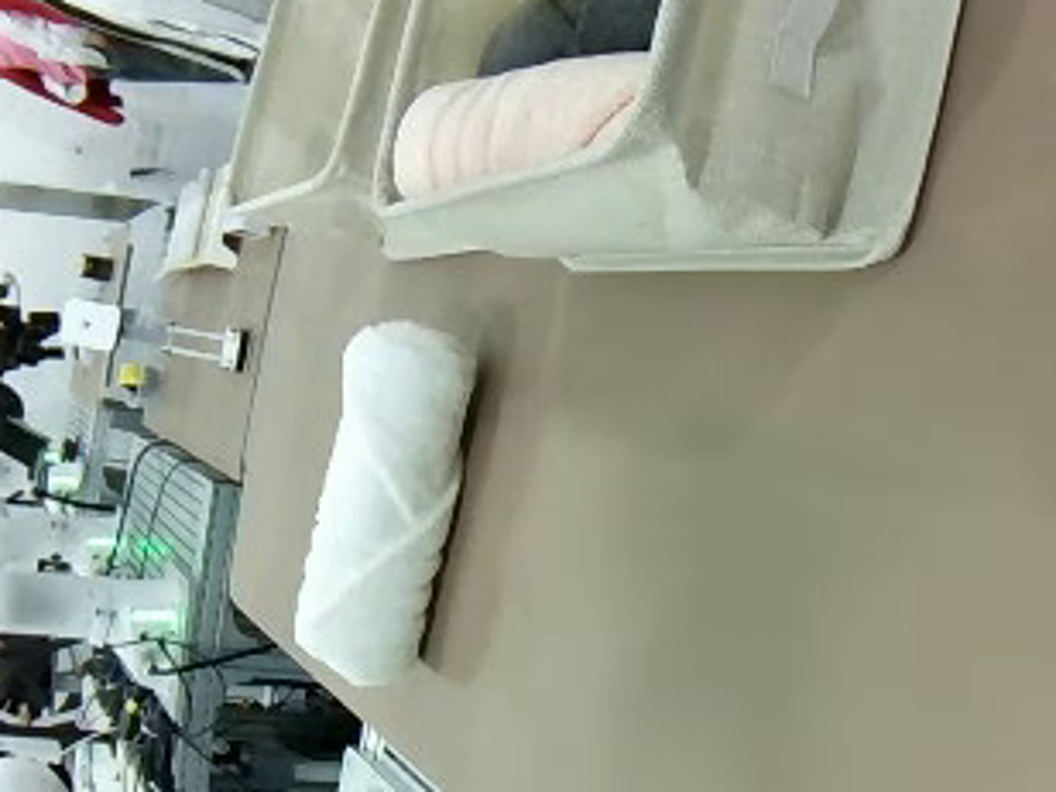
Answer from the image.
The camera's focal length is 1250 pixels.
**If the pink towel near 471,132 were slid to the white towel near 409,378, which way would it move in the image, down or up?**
down

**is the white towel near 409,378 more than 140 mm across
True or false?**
false

